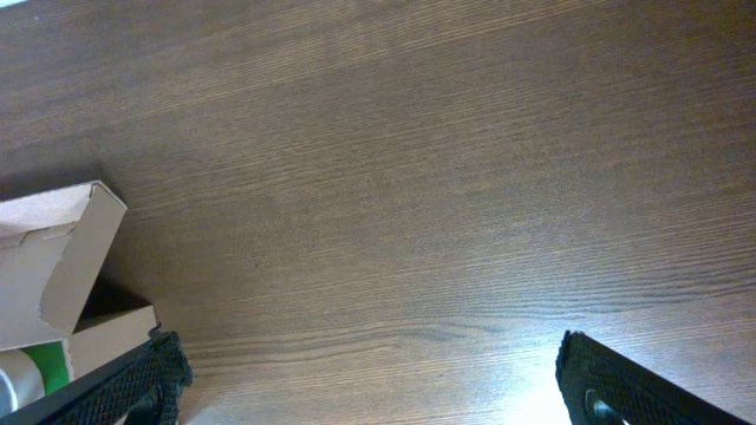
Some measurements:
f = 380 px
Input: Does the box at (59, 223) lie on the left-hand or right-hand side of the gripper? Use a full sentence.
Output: Relative to the gripper, the box at (59, 223) is on the left.
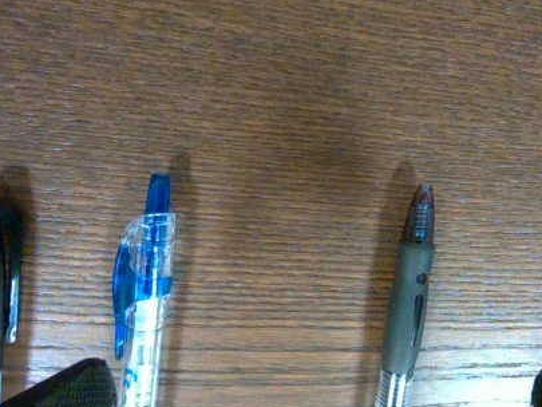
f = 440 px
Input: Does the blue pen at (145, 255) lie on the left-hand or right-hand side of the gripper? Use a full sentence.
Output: Relative to the gripper, the blue pen at (145, 255) is on the left.
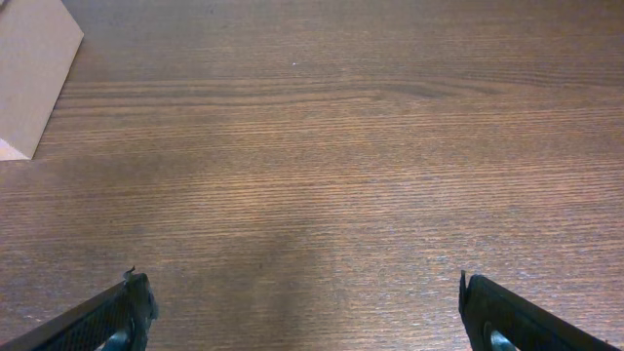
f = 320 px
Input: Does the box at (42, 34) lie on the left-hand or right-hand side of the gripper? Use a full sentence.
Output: Relative to the gripper, the box at (42, 34) is on the left.
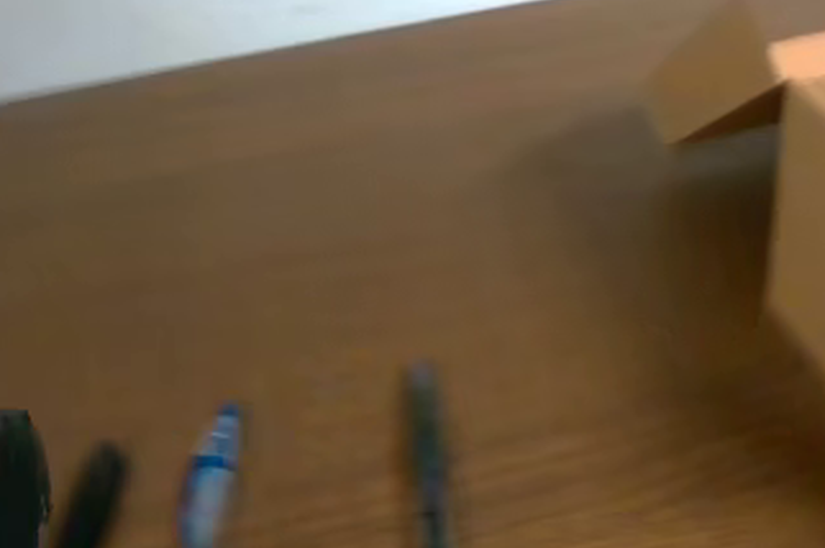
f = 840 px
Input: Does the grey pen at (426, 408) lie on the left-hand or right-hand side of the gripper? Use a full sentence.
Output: Relative to the gripper, the grey pen at (426, 408) is on the left.
